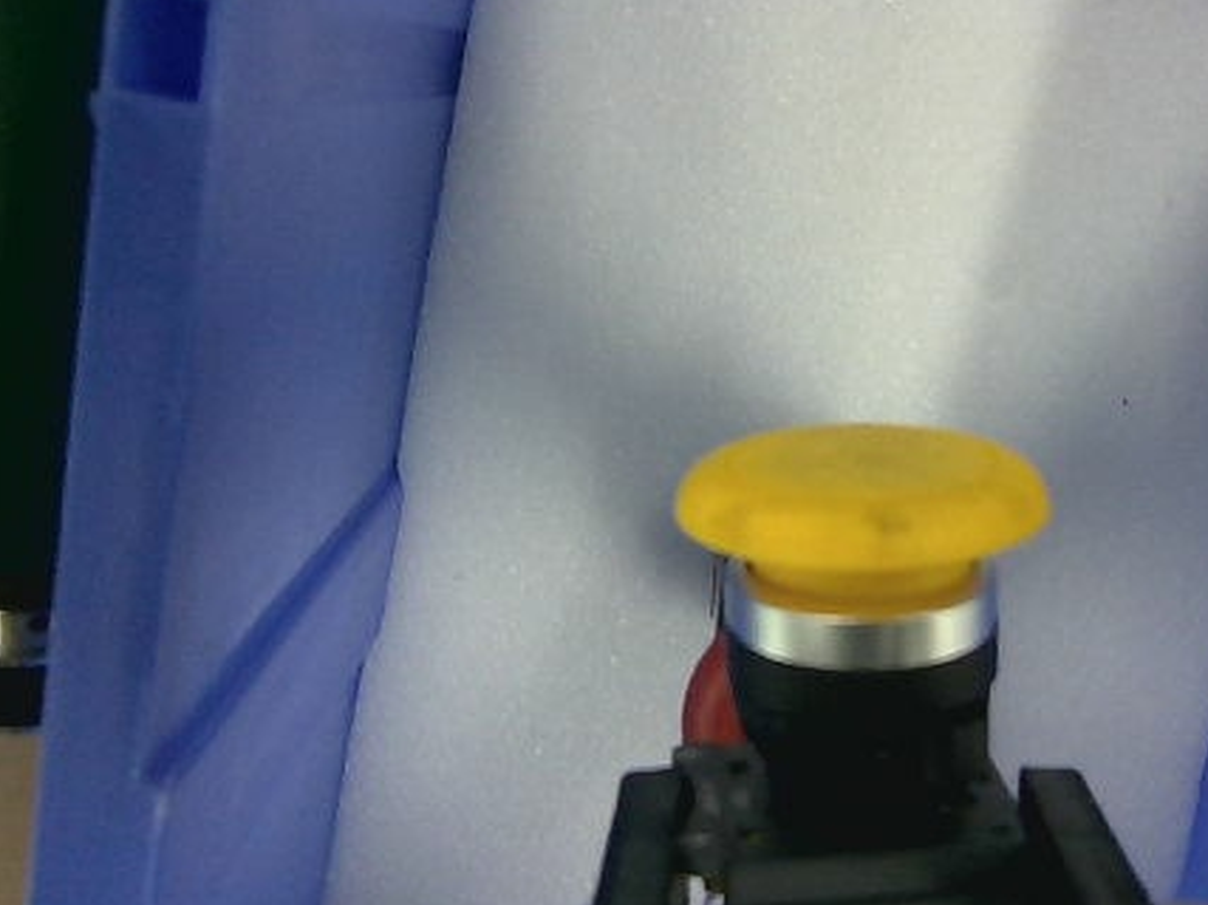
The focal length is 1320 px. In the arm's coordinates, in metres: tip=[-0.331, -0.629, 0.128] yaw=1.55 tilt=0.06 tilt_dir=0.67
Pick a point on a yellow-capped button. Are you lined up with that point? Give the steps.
Yellow-capped button: pixel (869, 521)
Where the gripper would land: (849, 846)
Error right in the image ≈ 0.002 m
Error up in the image ≈ 0.041 m
Image right, in the arm's axes = (cos(yaw), sin(yaw)) = (cos(1.55), sin(1.55)) = (0.021, 1.000)
Image up, in the arm's axes = (-sin(yaw), cos(yaw)) = (-1.000, 0.021)
Move = error right · image right + error up · image up = 0.002 · (0.021, 1.000) + 0.041 · (-1.000, 0.021) = (-0.041, 0.003) m
Target = tip + move = (-0.331, -0.629) + (-0.041, 0.003) = (-0.372, -0.626) m
Distance to move = √((-0.041)² + 0.003²) = 0.041 m
Lined up (within 0.02 m)? 0.041 ≥ 0.02, so no
